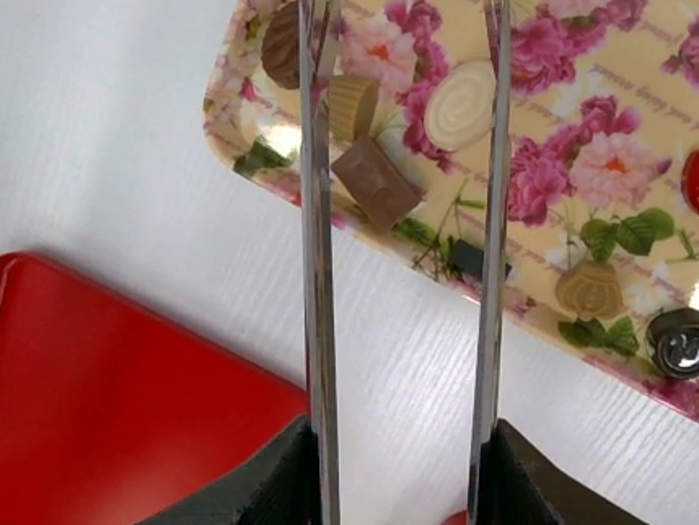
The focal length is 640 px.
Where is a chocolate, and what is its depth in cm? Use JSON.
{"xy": [365, 170], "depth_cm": 26.0}
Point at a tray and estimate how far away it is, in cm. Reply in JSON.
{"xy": [650, 64], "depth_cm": 24.4}
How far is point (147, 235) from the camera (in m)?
0.30
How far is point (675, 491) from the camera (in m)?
0.29
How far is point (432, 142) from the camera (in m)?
0.26
